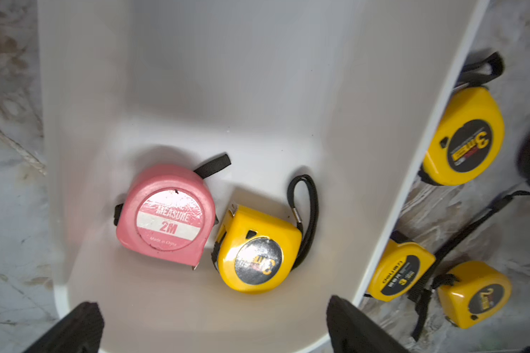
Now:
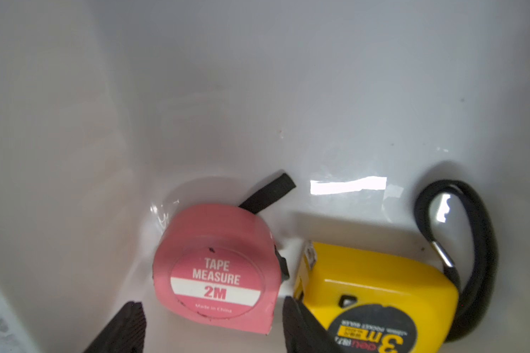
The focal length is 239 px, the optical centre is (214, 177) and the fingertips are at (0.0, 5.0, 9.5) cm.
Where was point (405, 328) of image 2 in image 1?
[277, 255]
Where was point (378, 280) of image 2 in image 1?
[268, 224]
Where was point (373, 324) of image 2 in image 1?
[262, 251]
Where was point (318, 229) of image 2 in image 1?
[237, 195]
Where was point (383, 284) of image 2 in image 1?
[270, 226]
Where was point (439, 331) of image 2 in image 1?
[291, 259]
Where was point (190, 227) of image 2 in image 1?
[162, 174]
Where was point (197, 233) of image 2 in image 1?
[167, 178]
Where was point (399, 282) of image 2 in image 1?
[277, 225]
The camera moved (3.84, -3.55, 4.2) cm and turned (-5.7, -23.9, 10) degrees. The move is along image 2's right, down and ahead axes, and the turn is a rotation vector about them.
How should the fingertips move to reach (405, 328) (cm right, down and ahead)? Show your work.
In image 1: (277, 255)
Lens distortion: small
Without the rotation = (277, 255) rotated by (5.7, 23.9, -10) degrees = (416, 220)
Parallax in y = 220 - 328 = -108 px
Pixels from centre = 220 - 177 = 43 px
Depth = (focal length * move down - pixels from centre * move ahead) / parallax = (239 * (-3.55) - 43 * 4.2) / (-108) = (-848.45 - 180.6) / (-108) = -1029.05 / (-108) = 9.5 cm
Right of the camera: about 7.7 cm
Down from the camera: about 5.6 cm
Offset = (right, down, depth) - fingertips = (7.7, 5.6, 9.5) - (0.0, 5.0, 9.5) = (7.7, 0.6, 0.0) cm
Between the fingers? no
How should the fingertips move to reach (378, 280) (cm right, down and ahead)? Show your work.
In image 1: (268, 224)
Lens distortion: small
Without the rotation = (268, 224) rotated by (5.7, 23.9, -10) degrees = (397, 185)
Parallax in y = 185 - 280 = -95 px
Pixels from centre = 185 - 177 = 8 px
Depth = (focal length * move down - pixels from centre * move ahead) / parallax = (239 * (-3.55) - 8 * 4.2) / (-95) = (-848.45 - 33.6) / (-95) = -882.05 / (-95) = 9.3 cm
Right of the camera: about 6.4 cm
Down from the camera: about 3.8 cm
Offset = (right, down, depth) - fingertips = (6.4, 3.8, 9.3) - (0.0, 5.0, 9.5) = (6.4, -1.2, -0.2) cm
Between the fingers? no
